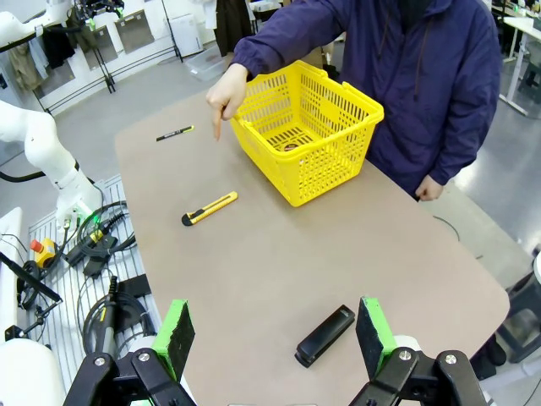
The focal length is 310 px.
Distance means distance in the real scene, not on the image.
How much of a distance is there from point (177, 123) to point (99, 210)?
407 mm

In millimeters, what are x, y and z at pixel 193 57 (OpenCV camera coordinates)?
(-1041, -2065, 3695)

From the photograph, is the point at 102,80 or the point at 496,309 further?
the point at 102,80

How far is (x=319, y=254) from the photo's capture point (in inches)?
23.70

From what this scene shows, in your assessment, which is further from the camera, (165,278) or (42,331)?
(42,331)

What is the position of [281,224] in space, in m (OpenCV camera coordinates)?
(0.023, 0.031, 0.662)

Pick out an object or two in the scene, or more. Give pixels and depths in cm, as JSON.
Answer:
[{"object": "thin black pen", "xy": [175, 132], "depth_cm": 96.1}, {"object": "yellow-black utility knife", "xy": [209, 209], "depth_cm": 70.5}, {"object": "yellow basket", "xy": [306, 130], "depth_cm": 84.3}, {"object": "black stapler", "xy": [325, 336], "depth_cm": 45.4}]

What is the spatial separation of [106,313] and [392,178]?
32.44 inches

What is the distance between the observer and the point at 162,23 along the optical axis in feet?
11.55

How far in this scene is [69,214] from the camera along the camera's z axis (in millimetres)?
897

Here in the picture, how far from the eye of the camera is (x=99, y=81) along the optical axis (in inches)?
140.02

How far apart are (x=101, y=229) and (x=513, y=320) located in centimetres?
189.7

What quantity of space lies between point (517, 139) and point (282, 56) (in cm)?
257.7

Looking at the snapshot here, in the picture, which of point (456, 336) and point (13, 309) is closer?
point (456, 336)

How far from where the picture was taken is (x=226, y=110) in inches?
22.58

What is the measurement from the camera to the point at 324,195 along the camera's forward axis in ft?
2.28

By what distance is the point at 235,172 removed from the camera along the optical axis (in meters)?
0.79

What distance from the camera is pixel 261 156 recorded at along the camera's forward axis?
2.125 ft
